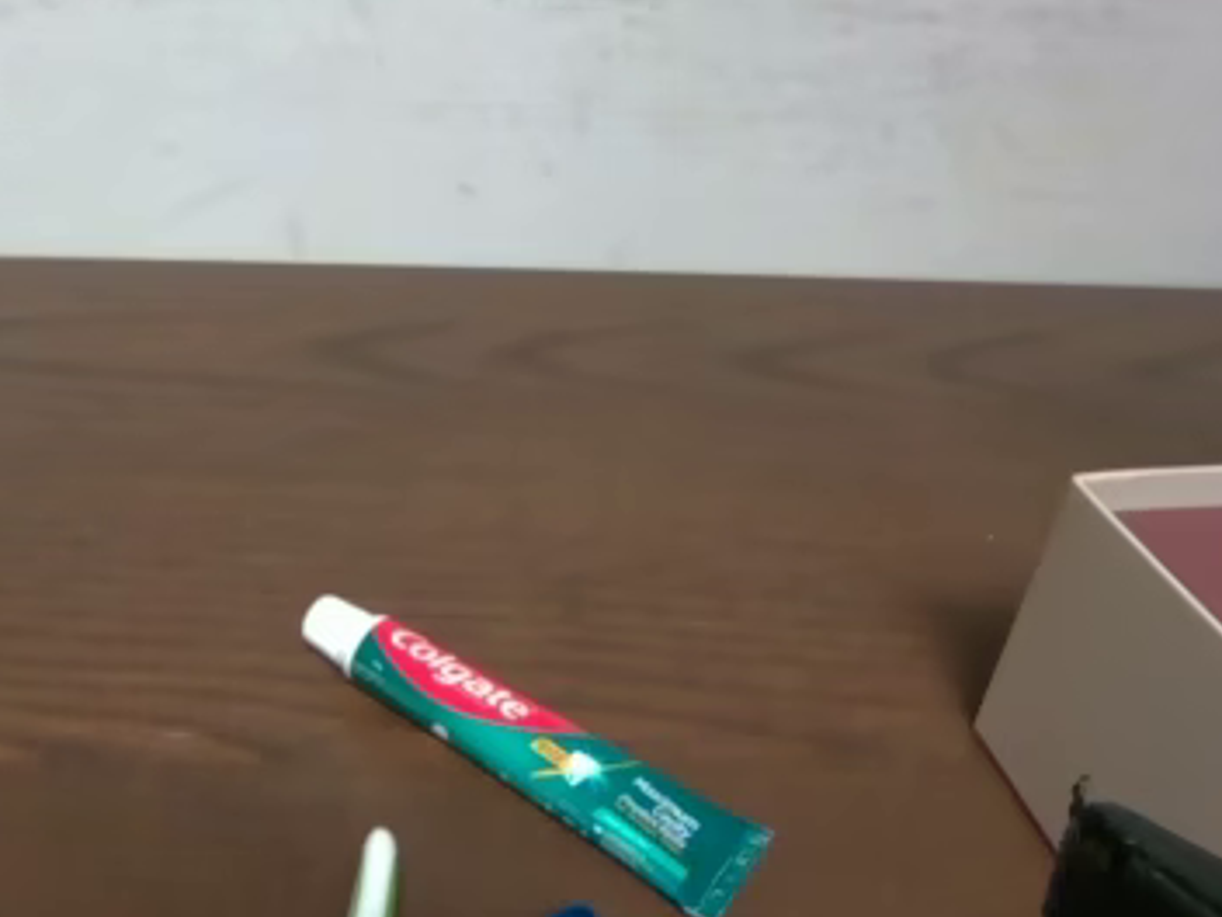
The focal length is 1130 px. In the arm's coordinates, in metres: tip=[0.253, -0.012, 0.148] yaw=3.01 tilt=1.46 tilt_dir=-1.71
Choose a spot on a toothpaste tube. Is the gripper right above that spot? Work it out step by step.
Toothpaste tube: at (633, 811)
Where the gripper would land: below the picture
Offset right in the picture ≈ 0.048 m
Offset up in the picture ≈ 0.135 m
Picture right, in the arm's axes = (cos(yaw), sin(yaw)) = (cos(3.01), sin(3.01)) = (-0.991, 0.131)
Picture up, in the arm's axes = (-sin(yaw), cos(yaw)) = (-0.131, -0.991)
Move = offset right * picture right + offset up * picture up = 0.048 * (-0.991, 0.131) + 0.135 * (-0.131, -0.991) = (-0.065, -0.127) m
Target = tip + move = (0.253, -0.012) + (-0.065, -0.127) = (0.188, -0.139) m
Length of the move = sqrt((-0.065)^2 + (-0.127)^2) = 0.143 m
Lined up (within 0.02 m)? 0.143 >= 0.02, so no
